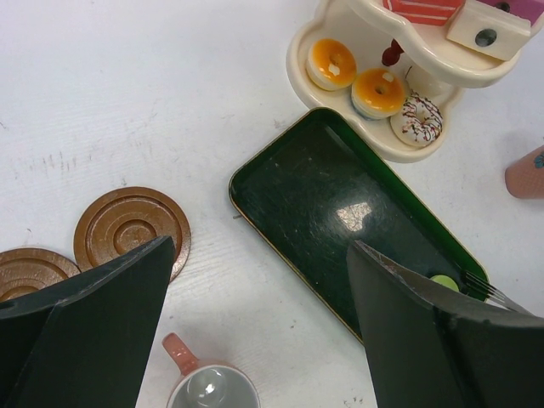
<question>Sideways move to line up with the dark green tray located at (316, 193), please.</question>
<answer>For the dark green tray: 5.7 centimetres right.</answer>
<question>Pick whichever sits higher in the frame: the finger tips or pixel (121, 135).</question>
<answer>Pixel (121, 135) is higher in the frame.</answer>
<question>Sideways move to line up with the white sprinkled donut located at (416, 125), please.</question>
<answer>Estimate: 18.8 centimetres right.</answer>
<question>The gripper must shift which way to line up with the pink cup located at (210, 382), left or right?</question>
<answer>That's left.</answer>
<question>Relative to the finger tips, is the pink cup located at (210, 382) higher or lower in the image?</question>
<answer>The pink cup located at (210, 382) is lower in the image.</answer>
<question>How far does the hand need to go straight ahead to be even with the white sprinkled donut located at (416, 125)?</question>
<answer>About 27.2 centimetres along the axis.</answer>
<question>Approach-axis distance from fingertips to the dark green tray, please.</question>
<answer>18.6 centimetres more.</answer>
